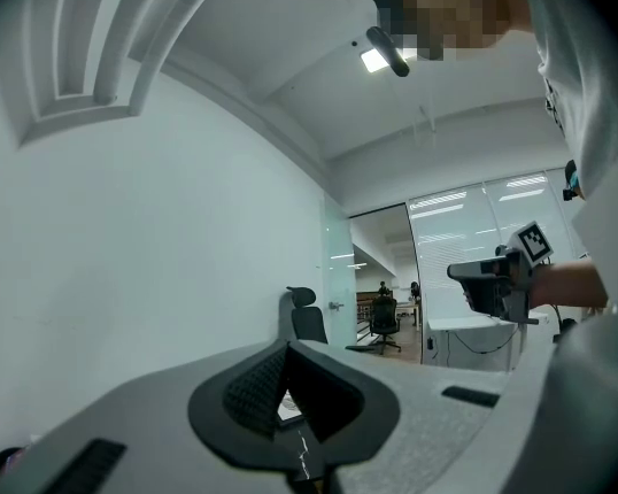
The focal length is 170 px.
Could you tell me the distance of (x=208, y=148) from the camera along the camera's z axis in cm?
96.0

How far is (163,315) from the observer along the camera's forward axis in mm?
600

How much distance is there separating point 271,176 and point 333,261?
114.7 centimetres

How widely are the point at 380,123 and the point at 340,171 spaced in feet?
3.374

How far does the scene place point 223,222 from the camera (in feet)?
3.241

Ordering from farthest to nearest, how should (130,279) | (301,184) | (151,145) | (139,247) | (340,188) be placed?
(340,188) → (301,184) → (151,145) → (139,247) → (130,279)

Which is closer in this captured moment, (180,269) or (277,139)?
(180,269)

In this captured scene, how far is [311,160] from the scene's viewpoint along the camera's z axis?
2560mm

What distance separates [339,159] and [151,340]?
11.376ft

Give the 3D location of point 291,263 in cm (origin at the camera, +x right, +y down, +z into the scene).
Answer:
(-15.2, 14.3, 147.6)

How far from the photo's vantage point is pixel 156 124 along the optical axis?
2.175 feet

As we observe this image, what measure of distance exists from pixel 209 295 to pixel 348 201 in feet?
8.306

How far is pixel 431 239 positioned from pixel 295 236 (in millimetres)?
1823

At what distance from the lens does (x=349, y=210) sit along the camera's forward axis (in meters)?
2.778

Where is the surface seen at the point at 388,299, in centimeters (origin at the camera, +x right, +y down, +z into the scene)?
(171.3, 108.5, 346.9)

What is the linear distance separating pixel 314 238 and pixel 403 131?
242.7 centimetres

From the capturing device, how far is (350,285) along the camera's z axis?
232.8 centimetres

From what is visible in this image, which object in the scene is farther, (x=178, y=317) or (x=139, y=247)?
(x=178, y=317)

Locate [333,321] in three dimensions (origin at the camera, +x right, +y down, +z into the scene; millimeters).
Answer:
(274, 785, 1751)

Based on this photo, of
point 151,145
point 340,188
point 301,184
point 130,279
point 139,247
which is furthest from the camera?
point 340,188

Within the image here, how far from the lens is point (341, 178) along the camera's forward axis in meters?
2.944

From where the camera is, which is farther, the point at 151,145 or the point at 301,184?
the point at 301,184

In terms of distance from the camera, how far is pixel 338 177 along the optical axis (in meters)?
2.978
